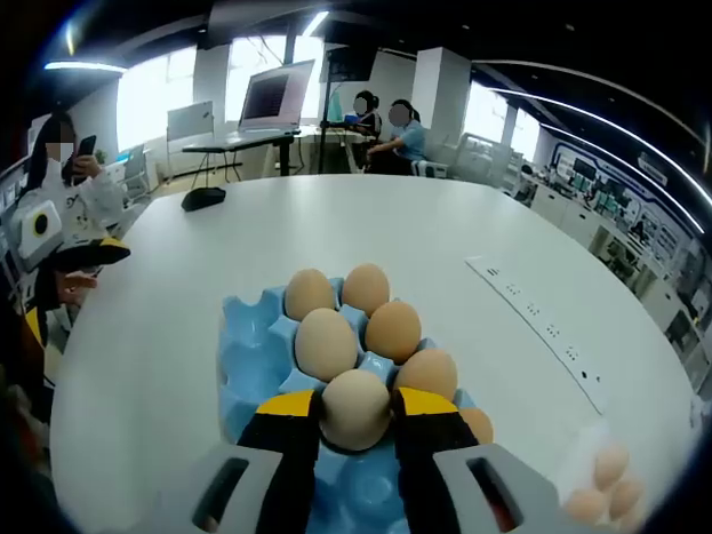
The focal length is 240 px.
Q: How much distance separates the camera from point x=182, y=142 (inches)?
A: approx. 120.1 inches
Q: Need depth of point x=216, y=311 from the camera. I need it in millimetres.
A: approx. 208 millimetres
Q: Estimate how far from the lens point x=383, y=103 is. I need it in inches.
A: approx. 154.5 inches
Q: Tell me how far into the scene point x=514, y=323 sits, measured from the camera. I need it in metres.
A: approx. 0.233 metres
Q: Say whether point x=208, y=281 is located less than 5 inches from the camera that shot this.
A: nope
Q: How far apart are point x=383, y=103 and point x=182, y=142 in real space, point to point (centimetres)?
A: approx. 383.9 centimetres
